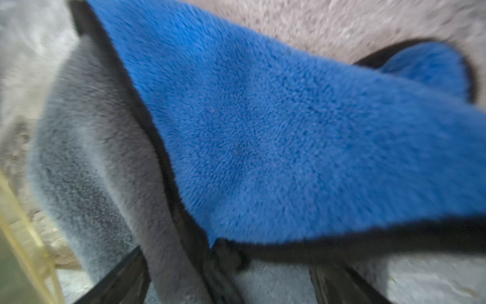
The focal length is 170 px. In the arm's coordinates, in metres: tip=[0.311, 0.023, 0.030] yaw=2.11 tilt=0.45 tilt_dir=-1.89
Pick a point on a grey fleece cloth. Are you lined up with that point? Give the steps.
Grey fleece cloth: at (75, 189)
Where the gripper would land: (243, 226)
Error right in the image ≈ -0.072 m
Error up in the image ≈ 0.034 m
Image right, in the arm's axes = (cos(yaw), sin(yaw)) = (cos(2.11), sin(2.11)) = (-0.513, 0.858)
Image up, in the arm's axes = (-sin(yaw), cos(yaw)) = (-0.858, -0.513)
Move = error right × image right + error up × image up = -0.072 × (-0.513, 0.858) + 0.034 × (-0.858, -0.513) = (0.008, -0.079) m
Target = tip + move = (0.311, 0.023) + (0.008, -0.079) = (0.319, -0.056) m
Distance to move = √(0.008² + (-0.079)²) = 0.079 m
Lined up (within 0.02 m)? 0.079 ≥ 0.02, so no
